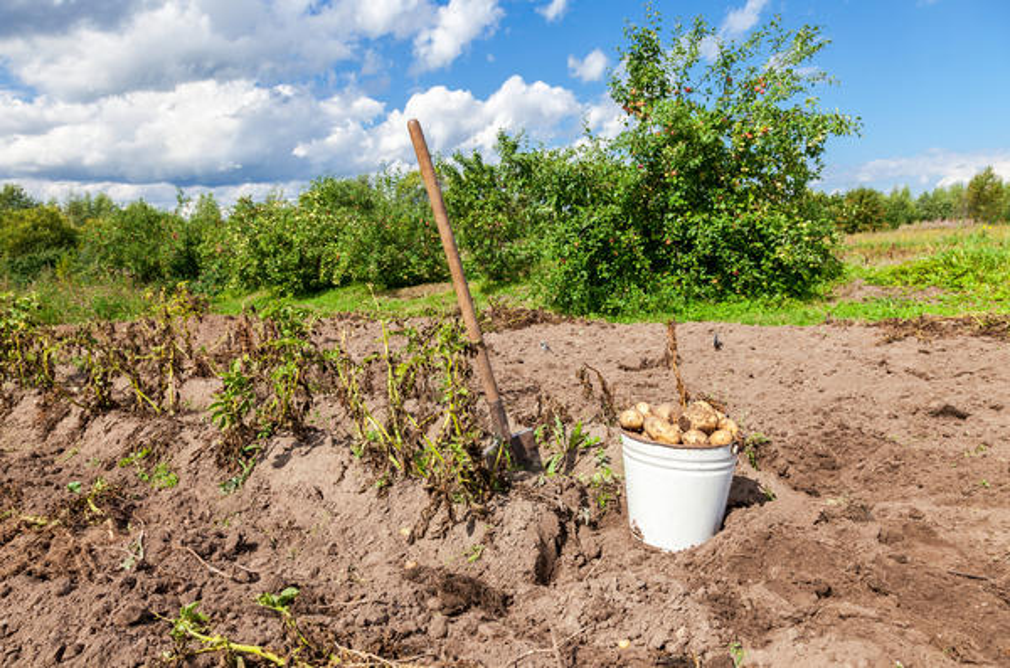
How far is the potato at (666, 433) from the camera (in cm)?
265.7
